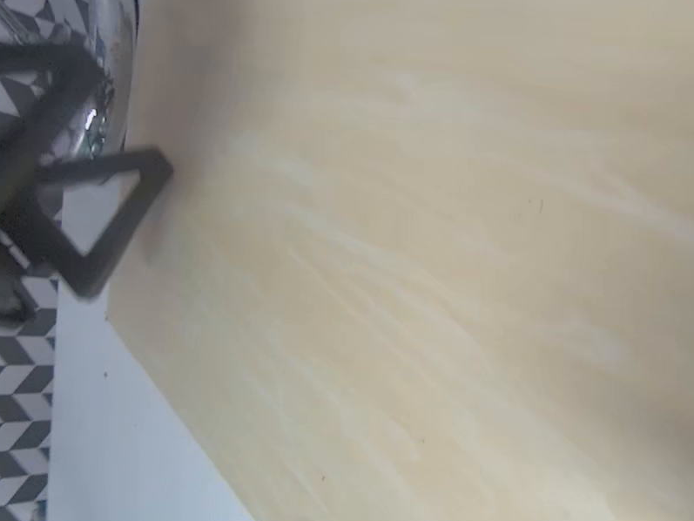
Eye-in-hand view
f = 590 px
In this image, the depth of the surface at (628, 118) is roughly 13.4 centimeters.
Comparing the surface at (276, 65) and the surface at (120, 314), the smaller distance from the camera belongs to the surface at (276, 65).
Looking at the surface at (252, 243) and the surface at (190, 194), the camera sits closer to the surface at (252, 243).
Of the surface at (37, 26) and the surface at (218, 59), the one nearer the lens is the surface at (218, 59).
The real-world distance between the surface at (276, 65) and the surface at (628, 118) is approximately 16.9 centimeters.
